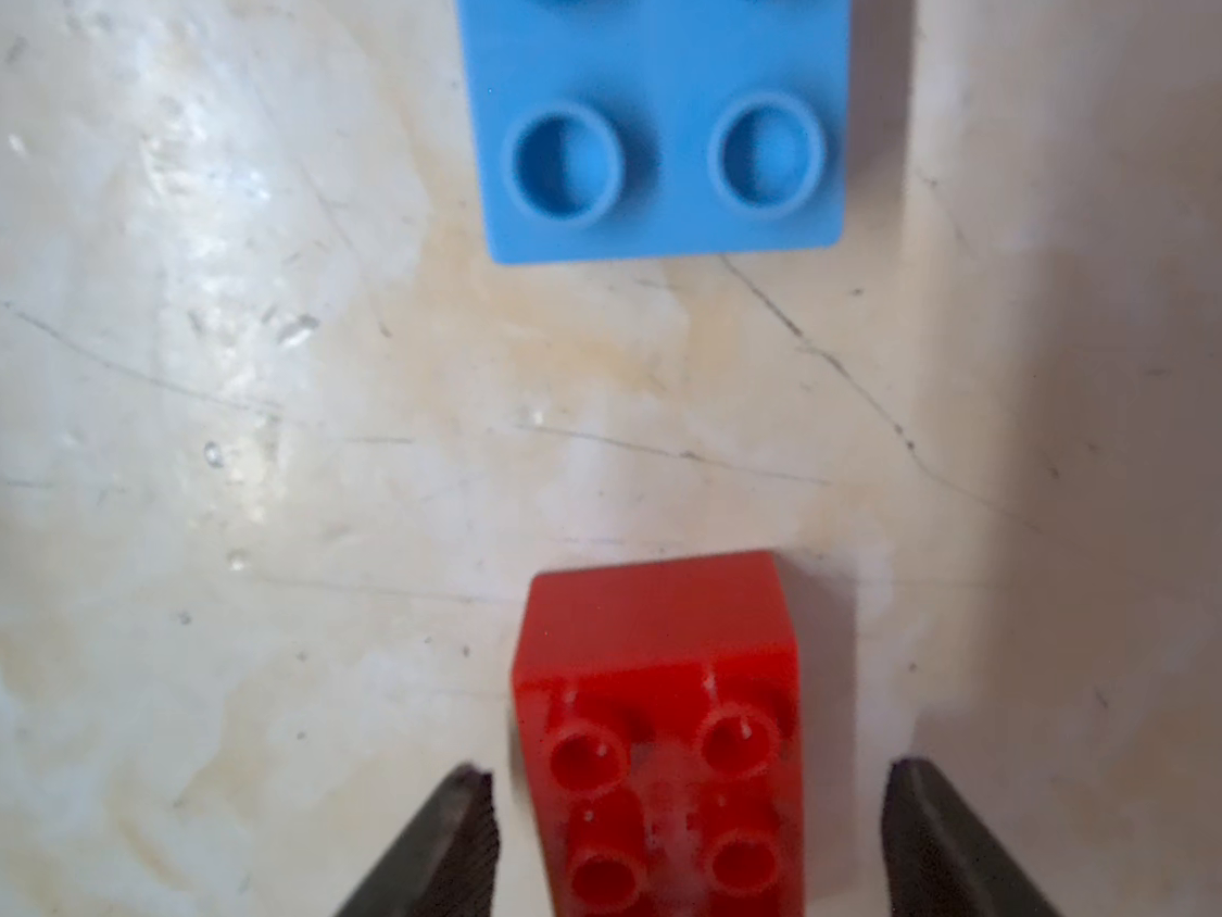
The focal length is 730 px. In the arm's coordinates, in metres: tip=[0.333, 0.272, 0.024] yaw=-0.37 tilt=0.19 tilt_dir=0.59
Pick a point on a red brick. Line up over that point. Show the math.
Red brick: at (666, 674)
Spot straight below the gripper: (686, 827)
Gap right in the picture ≈ -0.003 m
Gap up in the picture ≈ 0.028 m
Picture right, in the arm's axes = (cos(yaw), sin(yaw)) = (cos(-0.37), sin(-0.37)) = (0.932, -0.362)
Picture up, in the arm's axes = (-sin(yaw), cos(yaw)) = (0.362, 0.932)
Move = gap right × picture right + gap up × picture up = -0.003 × (0.932, -0.362) + 0.028 × (0.362, 0.932) = (0.007, 0.027) m
Goal = tip + move = (0.333, 0.272) + (0.007, 0.027) = (0.340, 0.299) m
Length of the move = √(0.007² + 0.027²) = 0.028 m
Lined up before moving (within 0.02 m)? 0.028 ≥ 0.02, so no
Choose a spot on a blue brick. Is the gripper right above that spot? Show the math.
Blue brick: at (660, 16)
Spot straight below the gripper: (686, 827)
Gap right in the picture ≈ -0.004 m
Gap up in the picture ≈ 0.088 m
Picture right, in the arm's axes = (cos(yaw), sin(yaw)) = (cos(-0.37), sin(-0.37)) = (0.932, -0.362)
Picture up, in the arm's axes = (-sin(yaw), cos(yaw)) = (0.362, 0.932)
Move = gap right × picture right + gap up × picture up = -0.004 × (0.932, -0.362) + 0.088 × (0.362, 0.932) = (0.028, 0.083) m
Goal = tip + move = (0.333, 0.272) + (0.028, 0.083) = (0.361, 0.355) m
Length of the move = √(0.028² + 0.083²) = 0.088 m
Lined up (within 0.02 m)? 0.088 ≥ 0.02, so no
